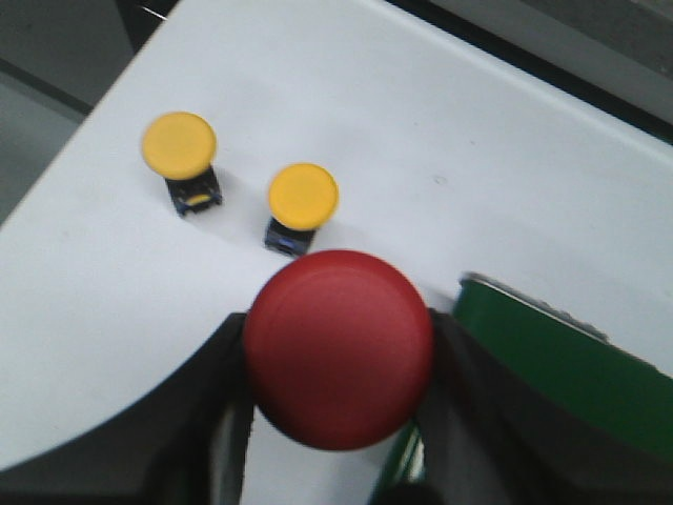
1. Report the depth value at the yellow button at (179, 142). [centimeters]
26.8cm.
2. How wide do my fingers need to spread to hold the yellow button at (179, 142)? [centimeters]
3.6cm.
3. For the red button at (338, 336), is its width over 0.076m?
No.
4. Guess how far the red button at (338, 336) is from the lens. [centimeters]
9.9cm.
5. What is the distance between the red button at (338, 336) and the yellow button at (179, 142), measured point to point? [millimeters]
199mm.
